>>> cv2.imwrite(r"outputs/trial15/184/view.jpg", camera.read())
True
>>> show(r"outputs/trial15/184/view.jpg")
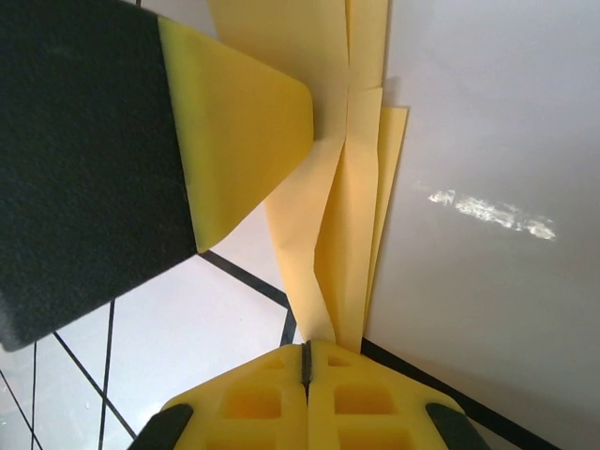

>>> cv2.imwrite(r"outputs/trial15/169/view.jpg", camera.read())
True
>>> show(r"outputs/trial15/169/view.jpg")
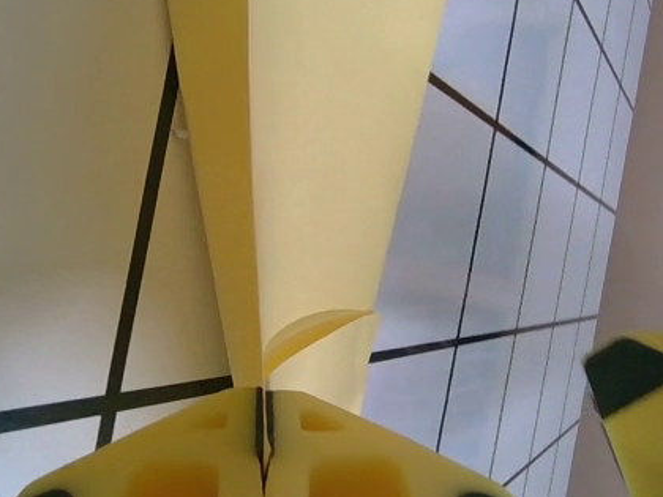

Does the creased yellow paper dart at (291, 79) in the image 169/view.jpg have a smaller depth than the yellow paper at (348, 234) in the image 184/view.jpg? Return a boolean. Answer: false
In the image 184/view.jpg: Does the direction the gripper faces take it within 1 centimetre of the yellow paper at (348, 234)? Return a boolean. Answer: false
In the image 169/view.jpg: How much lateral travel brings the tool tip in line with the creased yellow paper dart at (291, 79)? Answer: right 0.6 centimetres
